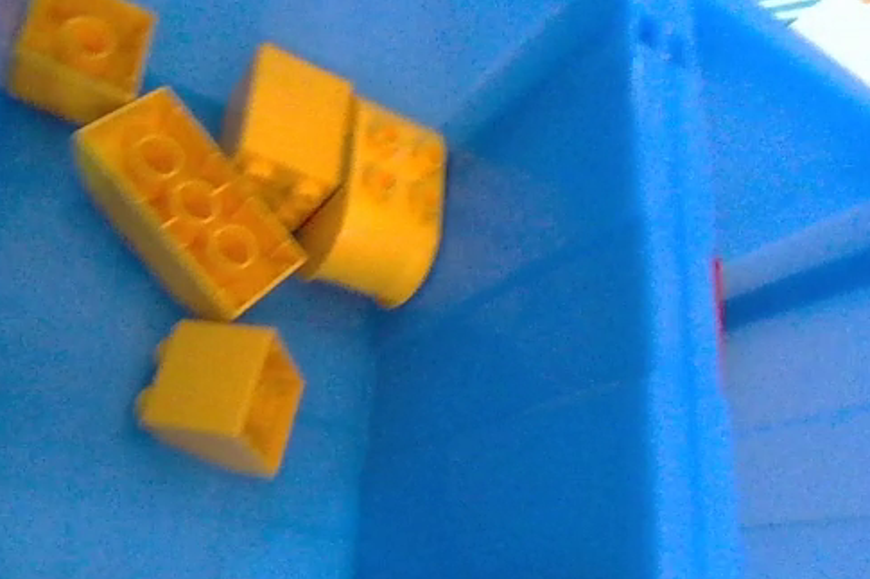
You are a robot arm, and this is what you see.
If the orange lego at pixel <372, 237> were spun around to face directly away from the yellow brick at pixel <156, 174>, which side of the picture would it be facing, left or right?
right

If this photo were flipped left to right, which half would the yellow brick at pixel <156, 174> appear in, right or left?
right

